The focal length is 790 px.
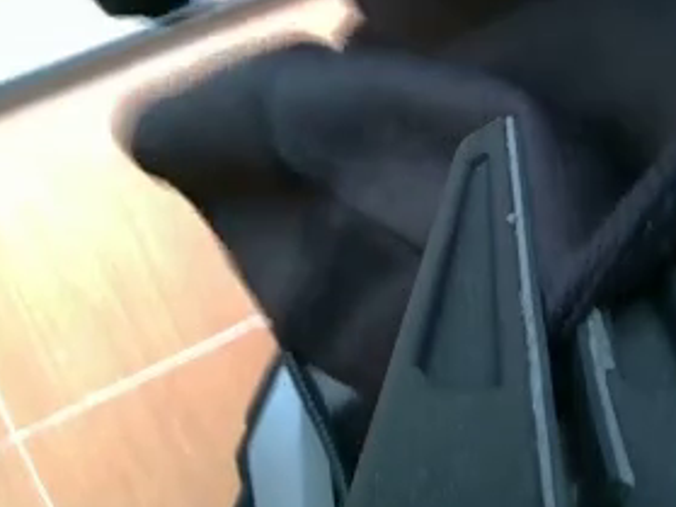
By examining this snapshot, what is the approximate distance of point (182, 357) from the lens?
42.44 inches

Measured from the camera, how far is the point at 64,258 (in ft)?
3.473

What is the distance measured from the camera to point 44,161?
1050mm

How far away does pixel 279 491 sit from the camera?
36.67 inches

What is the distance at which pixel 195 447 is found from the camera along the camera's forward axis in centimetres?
108.4

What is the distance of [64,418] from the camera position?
1.067 m

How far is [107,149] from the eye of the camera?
1061mm

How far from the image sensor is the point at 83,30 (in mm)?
1046

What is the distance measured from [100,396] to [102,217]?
0.225 metres

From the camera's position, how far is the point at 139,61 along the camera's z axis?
105.4 centimetres

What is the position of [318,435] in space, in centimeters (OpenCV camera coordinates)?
(-1.7, 20.3, 92.9)

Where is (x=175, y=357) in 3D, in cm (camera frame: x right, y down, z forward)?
(-20.1, 13.0, 107.7)

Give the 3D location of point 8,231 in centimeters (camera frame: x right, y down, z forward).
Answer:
(-39.7, -3.1, 105.1)
